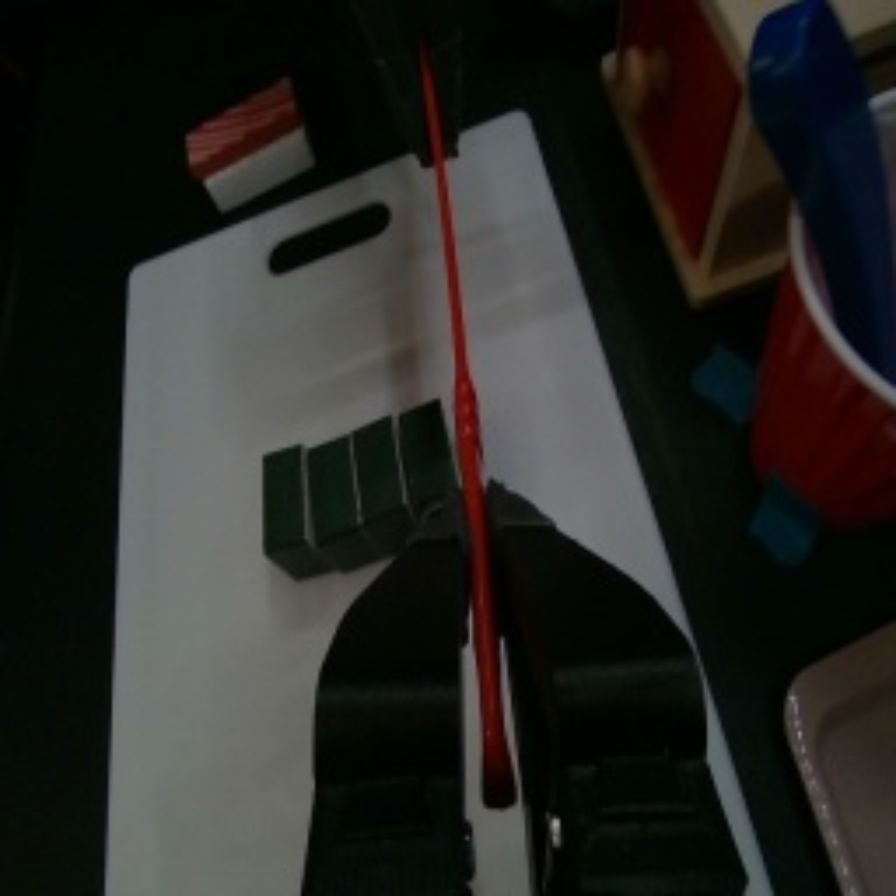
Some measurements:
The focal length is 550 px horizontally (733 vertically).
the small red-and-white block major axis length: 6.8 cm
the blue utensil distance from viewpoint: 13.6 cm
